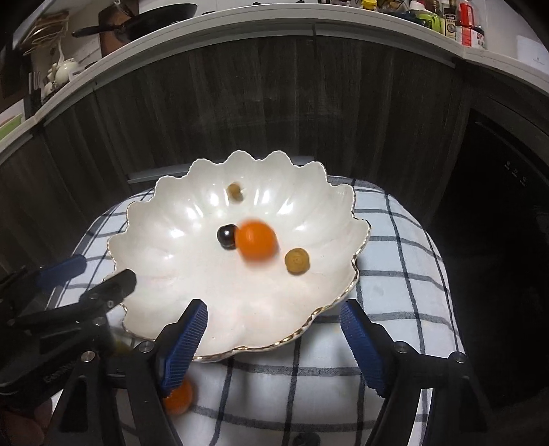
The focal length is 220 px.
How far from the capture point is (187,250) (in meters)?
0.273

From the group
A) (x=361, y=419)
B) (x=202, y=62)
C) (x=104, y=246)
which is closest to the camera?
(x=361, y=419)

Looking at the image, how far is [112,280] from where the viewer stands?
11.5 cm

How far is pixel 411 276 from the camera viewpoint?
219 mm

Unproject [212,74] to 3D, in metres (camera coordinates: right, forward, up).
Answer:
(-0.136, 0.408, 0.339)

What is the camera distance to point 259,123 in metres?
0.494

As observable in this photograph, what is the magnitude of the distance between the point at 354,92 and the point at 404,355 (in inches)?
20.14

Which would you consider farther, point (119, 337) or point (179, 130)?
point (179, 130)

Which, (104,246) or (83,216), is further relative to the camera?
(83,216)

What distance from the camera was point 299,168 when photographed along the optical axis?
29.7 centimetres

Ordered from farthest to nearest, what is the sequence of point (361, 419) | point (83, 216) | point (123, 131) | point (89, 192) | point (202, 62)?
point (83, 216)
point (89, 192)
point (123, 131)
point (202, 62)
point (361, 419)

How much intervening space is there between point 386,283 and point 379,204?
13.8cm

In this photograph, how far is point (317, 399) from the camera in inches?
5.53

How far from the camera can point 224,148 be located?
54.6 cm

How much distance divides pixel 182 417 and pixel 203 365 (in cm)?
5.9

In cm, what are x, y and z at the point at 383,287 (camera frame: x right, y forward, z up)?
(11.9, 21.5, -6.8)

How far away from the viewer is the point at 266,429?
0.124m

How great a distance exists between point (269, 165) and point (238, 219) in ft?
0.294

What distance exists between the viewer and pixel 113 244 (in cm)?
20.7

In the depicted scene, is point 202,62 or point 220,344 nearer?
point 220,344

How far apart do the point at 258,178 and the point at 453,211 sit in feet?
1.789

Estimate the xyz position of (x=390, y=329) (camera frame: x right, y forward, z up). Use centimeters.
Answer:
(11.4, 17.8, -10.1)

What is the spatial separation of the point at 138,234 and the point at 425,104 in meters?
0.641
